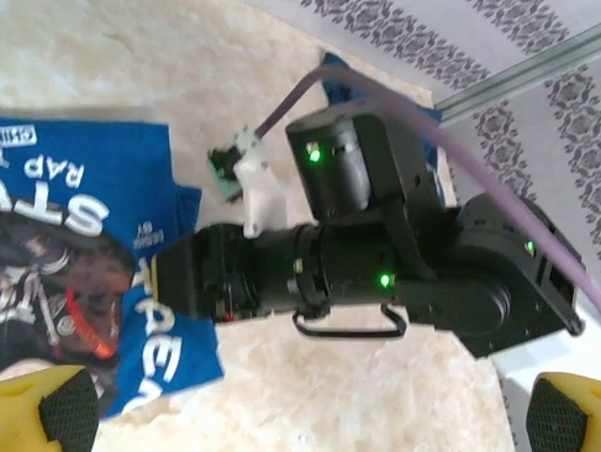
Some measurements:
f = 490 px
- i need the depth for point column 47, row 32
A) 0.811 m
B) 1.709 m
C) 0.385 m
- C
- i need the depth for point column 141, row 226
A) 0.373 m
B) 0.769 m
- A
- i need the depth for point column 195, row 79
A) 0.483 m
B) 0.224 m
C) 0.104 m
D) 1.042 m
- A
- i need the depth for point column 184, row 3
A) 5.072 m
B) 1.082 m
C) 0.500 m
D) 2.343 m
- C
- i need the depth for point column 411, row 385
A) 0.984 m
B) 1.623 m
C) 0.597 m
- C
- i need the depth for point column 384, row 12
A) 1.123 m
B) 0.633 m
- B
